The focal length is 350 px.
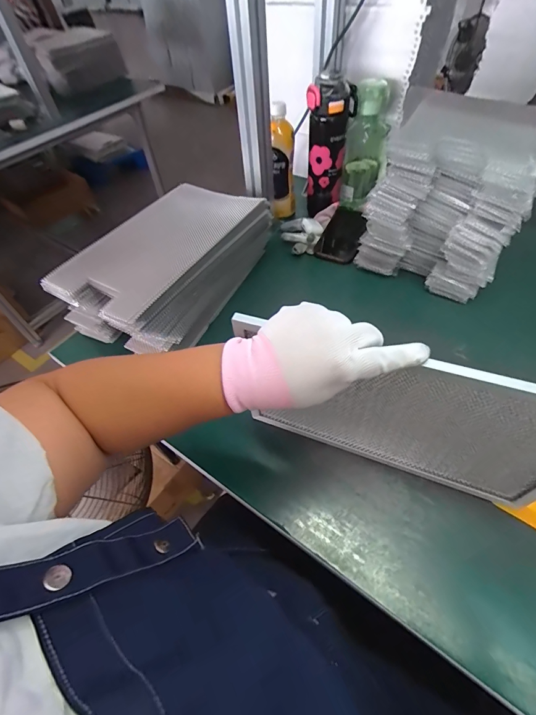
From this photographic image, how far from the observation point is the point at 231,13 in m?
0.507

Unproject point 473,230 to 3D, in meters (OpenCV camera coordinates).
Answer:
(0.306, -0.189, 0.515)

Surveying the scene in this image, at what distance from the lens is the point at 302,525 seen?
1.337 ft

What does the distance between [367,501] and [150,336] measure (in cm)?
35.8

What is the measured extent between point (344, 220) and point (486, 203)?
1.367 ft

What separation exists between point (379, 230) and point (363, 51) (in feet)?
1.286

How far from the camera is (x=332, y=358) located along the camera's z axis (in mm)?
264

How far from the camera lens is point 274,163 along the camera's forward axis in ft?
2.296

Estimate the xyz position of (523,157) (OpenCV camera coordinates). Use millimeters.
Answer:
(352, -276, 476)

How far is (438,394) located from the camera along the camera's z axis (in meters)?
0.312

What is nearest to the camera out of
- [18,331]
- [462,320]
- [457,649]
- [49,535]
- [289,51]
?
[49,535]

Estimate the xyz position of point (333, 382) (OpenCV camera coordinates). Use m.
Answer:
(0.052, 0.020, 0.273)

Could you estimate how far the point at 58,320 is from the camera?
1467 mm

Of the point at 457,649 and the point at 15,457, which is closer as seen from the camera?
the point at 15,457

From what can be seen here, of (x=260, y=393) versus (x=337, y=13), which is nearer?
(x=260, y=393)

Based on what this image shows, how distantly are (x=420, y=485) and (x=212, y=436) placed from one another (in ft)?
0.910

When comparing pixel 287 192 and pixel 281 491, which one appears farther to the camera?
pixel 287 192

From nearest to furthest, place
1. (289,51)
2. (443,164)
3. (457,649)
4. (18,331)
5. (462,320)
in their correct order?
(457,649) < (443,164) < (462,320) < (289,51) < (18,331)

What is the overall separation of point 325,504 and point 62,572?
0.291 m

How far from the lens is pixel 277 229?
2.507ft

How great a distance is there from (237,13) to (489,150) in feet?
1.354

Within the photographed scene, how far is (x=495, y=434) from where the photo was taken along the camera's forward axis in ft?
1.075

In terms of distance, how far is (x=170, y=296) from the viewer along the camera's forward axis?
49.5 centimetres
